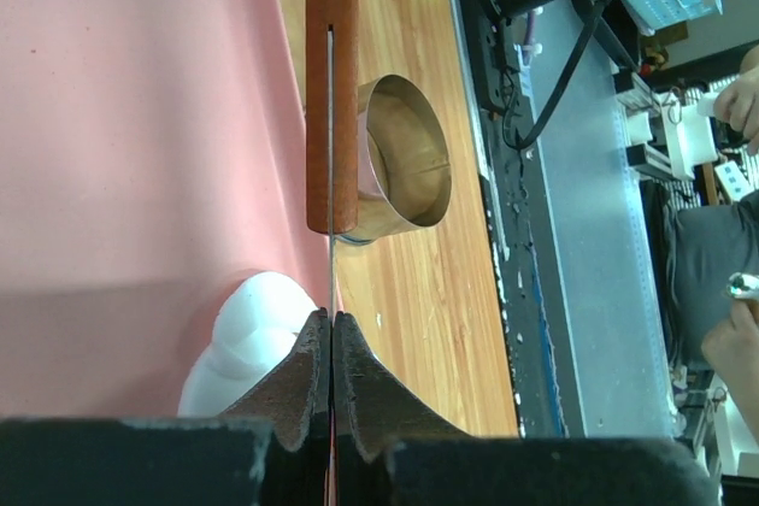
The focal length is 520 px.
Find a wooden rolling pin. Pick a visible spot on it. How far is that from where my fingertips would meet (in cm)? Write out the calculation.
Where the fingertips would meet: pixel (332, 323), depth: about 14.9 cm
Wooden rolling pin: pixel (322, 65), depth: about 12.8 cm
Forward = object depth - fingertip depth = 12.8 - 14.9 = -2.1 cm
Right of the fingertips: about -0.2 cm
Down from the fingertips: about -6.6 cm
Total distance = sqrt(forward^2 + right^2 + down^2) = sqrt((-2.1)^2 + (-0.2)^2 + (-6.6)^2) = 6.9 cm
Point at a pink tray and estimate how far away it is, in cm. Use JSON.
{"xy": [59, 113], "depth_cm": 14.3}
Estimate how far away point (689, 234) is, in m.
1.09
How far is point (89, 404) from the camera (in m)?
0.14
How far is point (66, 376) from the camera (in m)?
0.14
